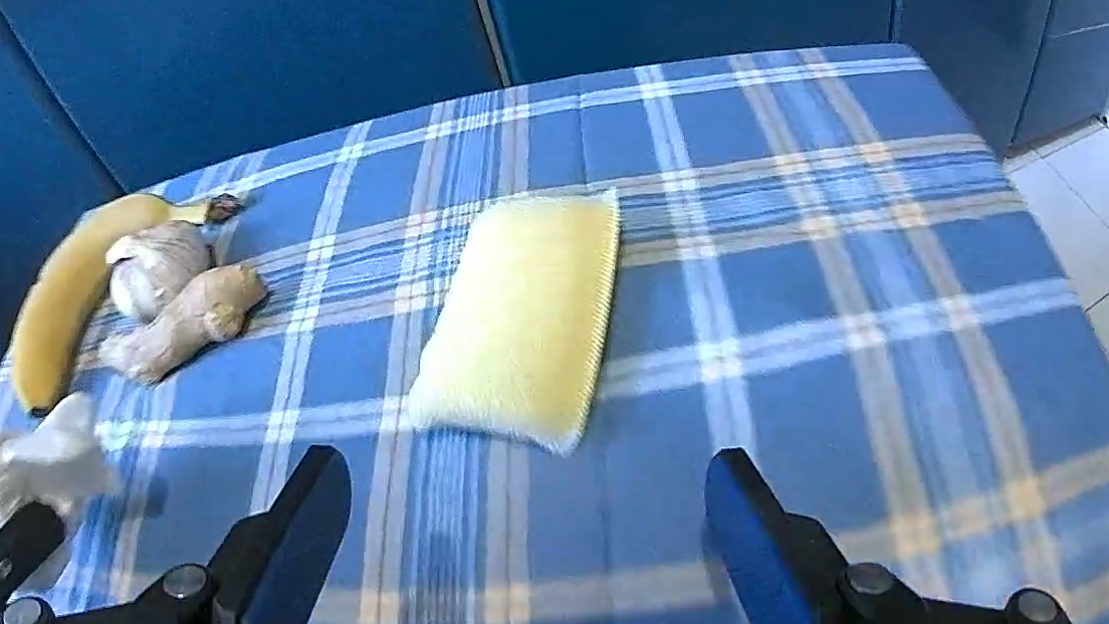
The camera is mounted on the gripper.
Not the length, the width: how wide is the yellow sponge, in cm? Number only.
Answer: 5.2
